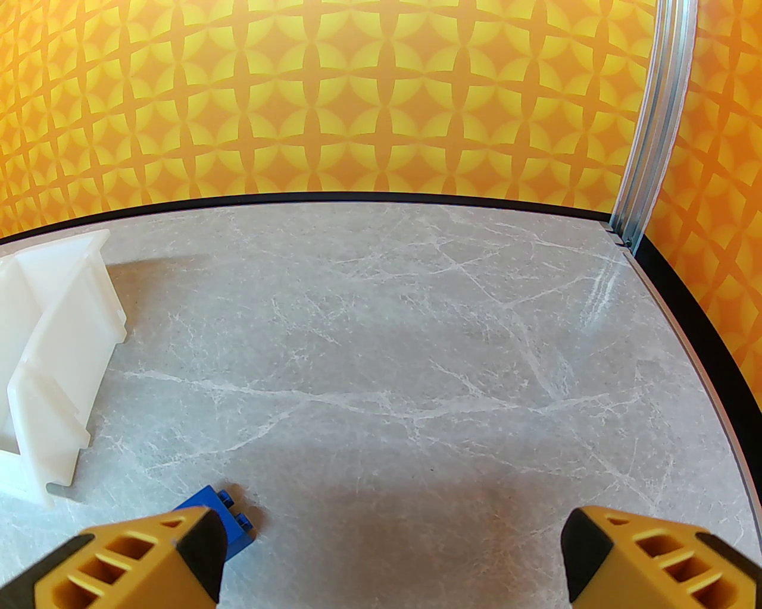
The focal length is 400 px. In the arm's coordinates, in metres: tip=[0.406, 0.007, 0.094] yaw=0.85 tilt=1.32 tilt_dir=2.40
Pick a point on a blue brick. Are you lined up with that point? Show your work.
Blue brick: at (238, 523)
Going straight down, the gripper lands at: (378, 587)
Gap right in the picture ≈ -0.064 m
Gap up in the picture ≈ 0.023 m
Picture right, in the arm's axes = (cos(yaw), sin(yaw)) = (cos(0.85), sin(0.85)) = (0.660, 0.751)
Picture up, in the arm's axes = (-sin(yaw), cos(yaw)) = (-0.751, 0.660)
Move = gap right × picture right + gap up × picture up = -0.064 × (0.660, 0.751) + 0.023 × (-0.751, 0.660) = (-0.060, -0.033) m
Goal = tip + move = (0.406, 0.007) + (-0.060, -0.033) = (0.346, -0.026) m
Distance to move = √((-0.060)² + (-0.033)²) = 0.068 m
Lined up (within 0.02 m)? 0.068 ≥ 0.02, so no
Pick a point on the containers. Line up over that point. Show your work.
Containers: at (65, 333)
Going straight down, the gripper lands at: (378, 587)
Gap right in the picture ≈ -0.185 m
Gap up in the picture ≈ 0.092 m
Picture right, in the arm's axes = (cos(yaw), sin(yaw)) = (cos(0.85), sin(0.85)) = (0.660, 0.751)
Picture up, in the arm's axes = (-sin(yaw), cos(yaw)) = (-0.751, 0.660)
Move = gap right × picture right + gap up × picture up = -0.185 × (0.660, 0.751) + 0.092 × (-0.751, 0.660) = (-0.191, -0.078) m
Goal = tip + move = (0.406, 0.007) + (-0.191, -0.078) = (0.215, -0.071) m
Distance to move = √((-0.191)² + (-0.078)²) = 0.206 m
Lined up before the move (within 0.02 m)? 0.206 ≥ 0.02, so no
